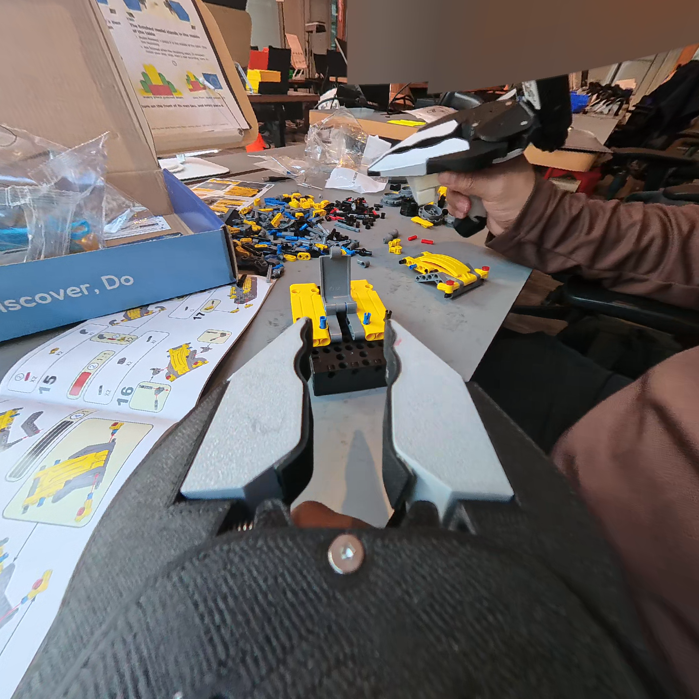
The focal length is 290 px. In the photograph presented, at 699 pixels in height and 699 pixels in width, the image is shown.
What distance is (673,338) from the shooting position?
2.289ft

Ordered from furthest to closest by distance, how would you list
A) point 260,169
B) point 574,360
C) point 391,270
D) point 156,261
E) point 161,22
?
point 260,169 > point 161,22 > point 574,360 > point 391,270 > point 156,261

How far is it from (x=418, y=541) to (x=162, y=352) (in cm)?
22.1

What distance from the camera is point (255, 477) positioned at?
0.215 ft

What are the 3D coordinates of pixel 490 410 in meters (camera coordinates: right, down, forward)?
(0.040, 0.017, 0.083)

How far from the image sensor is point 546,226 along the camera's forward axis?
322 millimetres

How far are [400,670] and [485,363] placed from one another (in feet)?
1.249

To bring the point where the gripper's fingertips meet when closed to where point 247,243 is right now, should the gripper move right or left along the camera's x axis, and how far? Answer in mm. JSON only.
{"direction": "left", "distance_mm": 126}

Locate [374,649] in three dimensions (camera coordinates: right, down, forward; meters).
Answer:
(0.003, 0.041, 0.040)

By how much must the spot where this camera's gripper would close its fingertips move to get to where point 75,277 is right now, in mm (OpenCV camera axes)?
(-205, -39, 68)

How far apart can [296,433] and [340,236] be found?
1.200 ft

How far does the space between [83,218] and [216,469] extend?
33.1cm

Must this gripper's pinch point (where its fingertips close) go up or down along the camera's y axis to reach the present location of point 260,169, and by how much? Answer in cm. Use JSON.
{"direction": "up", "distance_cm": 39.0}

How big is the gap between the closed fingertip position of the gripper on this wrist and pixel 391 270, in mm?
216

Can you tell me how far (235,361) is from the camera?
22.5 cm

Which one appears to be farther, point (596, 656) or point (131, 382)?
point (131, 382)

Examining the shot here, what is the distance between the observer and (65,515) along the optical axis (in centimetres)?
12.8

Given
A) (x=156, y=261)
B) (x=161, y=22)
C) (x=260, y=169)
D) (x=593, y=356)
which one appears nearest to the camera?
(x=156, y=261)

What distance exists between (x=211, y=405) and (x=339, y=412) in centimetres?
12.0

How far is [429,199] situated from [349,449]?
294 millimetres

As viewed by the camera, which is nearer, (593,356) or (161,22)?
(161,22)

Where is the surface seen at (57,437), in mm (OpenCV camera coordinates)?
(-151, 46, 152)

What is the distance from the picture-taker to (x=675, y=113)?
6.630 feet

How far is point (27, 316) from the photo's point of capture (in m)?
0.216

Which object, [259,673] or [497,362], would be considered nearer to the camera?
[259,673]

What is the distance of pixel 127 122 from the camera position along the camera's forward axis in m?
0.372

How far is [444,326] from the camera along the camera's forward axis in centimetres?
27.3
